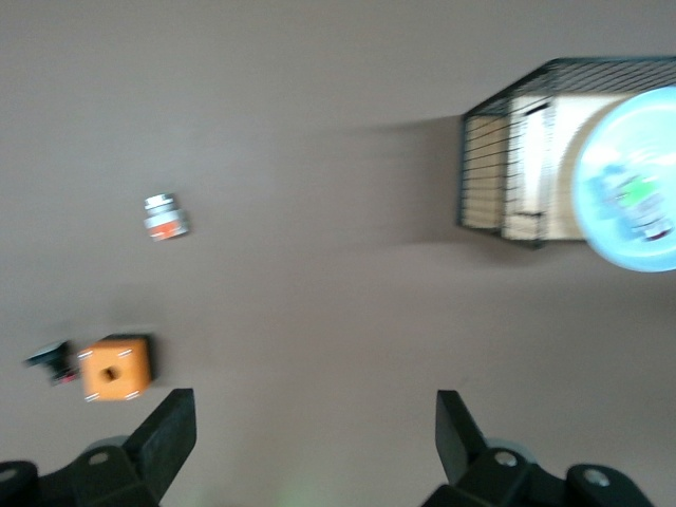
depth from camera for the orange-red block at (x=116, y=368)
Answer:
I'd say 586 millimeters.
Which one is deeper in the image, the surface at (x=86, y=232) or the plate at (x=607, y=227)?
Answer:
It would be the surface at (x=86, y=232).
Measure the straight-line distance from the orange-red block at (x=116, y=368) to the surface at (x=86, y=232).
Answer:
approx 207 millimeters
